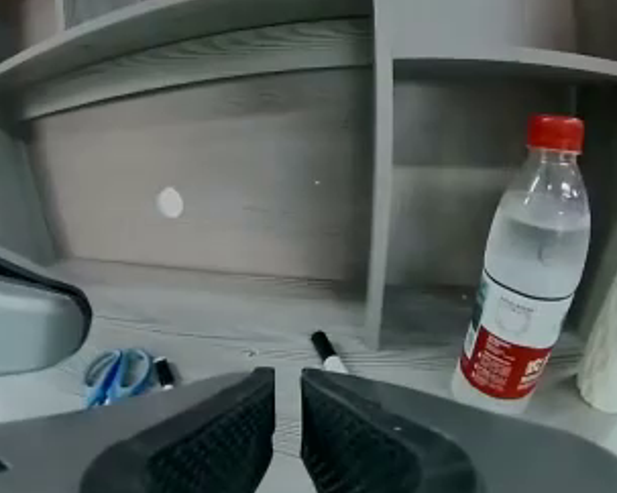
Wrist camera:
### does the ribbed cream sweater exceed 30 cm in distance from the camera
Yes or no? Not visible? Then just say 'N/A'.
N/A

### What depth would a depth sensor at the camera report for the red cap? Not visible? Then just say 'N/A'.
14.3 cm

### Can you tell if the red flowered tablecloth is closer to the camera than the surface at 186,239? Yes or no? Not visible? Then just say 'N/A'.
N/A

